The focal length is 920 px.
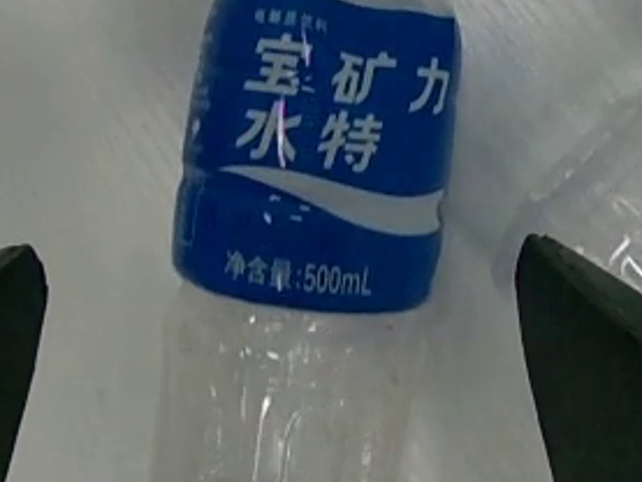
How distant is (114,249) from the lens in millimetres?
274

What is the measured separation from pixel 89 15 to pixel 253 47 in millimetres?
91

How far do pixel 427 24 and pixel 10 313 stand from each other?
0.373 feet

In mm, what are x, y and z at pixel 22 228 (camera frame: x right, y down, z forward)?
(-91, -4, 279)

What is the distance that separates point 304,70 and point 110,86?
0.095 m

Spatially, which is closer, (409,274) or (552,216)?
(409,274)

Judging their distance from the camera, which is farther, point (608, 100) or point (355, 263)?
point (608, 100)

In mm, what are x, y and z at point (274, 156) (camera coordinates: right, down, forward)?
(-10, -18, 197)

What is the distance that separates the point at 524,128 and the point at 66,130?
0.439ft

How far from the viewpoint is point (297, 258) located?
199 mm

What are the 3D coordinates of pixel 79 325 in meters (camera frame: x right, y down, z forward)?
(-0.073, 0.025, 0.279)

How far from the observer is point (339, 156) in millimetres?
195

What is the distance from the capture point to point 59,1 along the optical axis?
0.876 feet

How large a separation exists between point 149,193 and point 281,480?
0.301ft

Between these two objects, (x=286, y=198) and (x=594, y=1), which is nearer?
(x=286, y=198)

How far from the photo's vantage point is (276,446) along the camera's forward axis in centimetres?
27.2

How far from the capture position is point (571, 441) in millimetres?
122

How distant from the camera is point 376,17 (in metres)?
0.198

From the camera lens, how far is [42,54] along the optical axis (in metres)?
0.270

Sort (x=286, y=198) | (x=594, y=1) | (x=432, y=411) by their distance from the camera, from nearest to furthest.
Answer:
(x=286, y=198), (x=594, y=1), (x=432, y=411)

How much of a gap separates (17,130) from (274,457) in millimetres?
124

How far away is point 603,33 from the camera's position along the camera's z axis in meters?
0.238

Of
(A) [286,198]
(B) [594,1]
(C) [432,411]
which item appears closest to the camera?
(A) [286,198]
